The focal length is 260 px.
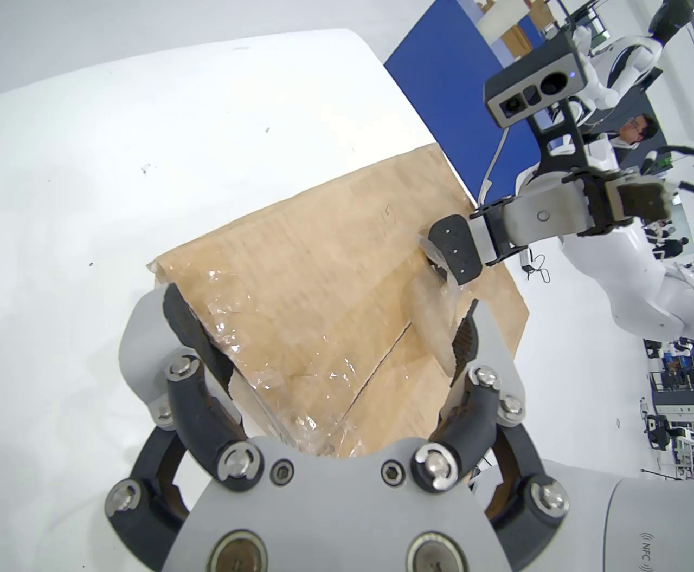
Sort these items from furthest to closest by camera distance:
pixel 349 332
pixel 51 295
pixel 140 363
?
pixel 51 295 → pixel 349 332 → pixel 140 363

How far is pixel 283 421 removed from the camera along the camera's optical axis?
0.12 m

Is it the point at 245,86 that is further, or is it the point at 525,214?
the point at 245,86

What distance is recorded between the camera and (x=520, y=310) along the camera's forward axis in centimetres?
29.5

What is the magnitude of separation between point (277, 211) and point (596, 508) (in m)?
0.49

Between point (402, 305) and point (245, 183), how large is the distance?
10.03 inches

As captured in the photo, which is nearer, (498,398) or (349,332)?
(498,398)

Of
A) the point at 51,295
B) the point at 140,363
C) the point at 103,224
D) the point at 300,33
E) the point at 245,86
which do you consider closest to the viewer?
the point at 140,363

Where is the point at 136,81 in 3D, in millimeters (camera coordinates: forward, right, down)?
(276, -230, -243)

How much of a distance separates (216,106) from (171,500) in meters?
0.41

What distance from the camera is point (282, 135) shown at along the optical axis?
14.74 inches

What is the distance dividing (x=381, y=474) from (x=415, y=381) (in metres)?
0.14

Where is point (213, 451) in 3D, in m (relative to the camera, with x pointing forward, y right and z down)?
(0.061, -0.030, 0.039)

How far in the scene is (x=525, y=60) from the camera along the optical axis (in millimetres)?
177

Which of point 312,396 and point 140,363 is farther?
point 312,396

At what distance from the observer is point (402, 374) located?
0.18 m

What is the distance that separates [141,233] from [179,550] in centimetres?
27.9

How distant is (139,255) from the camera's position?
242mm

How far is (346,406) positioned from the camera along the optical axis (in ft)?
0.48

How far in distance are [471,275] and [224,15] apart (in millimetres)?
1827

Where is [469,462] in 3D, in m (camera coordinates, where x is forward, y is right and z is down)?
(0.060, 0.032, 0.041)

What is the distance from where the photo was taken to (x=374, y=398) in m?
0.16

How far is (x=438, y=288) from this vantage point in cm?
22.0
